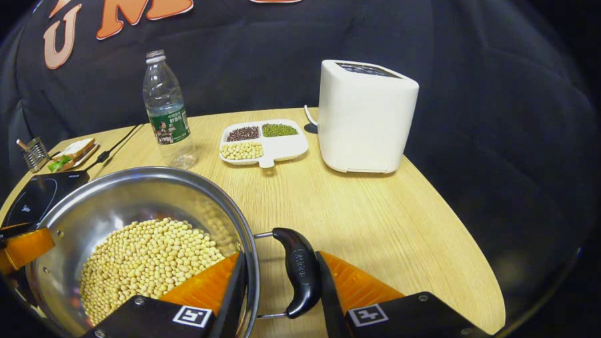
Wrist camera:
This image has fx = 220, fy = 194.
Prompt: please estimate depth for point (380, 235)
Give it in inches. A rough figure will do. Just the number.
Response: 9

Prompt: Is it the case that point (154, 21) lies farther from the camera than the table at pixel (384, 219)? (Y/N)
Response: Y.

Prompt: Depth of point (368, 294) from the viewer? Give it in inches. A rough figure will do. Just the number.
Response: 3

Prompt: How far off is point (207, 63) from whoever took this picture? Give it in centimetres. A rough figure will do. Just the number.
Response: 49

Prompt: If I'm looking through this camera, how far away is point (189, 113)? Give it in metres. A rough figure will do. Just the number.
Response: 0.58

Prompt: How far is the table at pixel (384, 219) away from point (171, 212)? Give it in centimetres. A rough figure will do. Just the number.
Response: 25

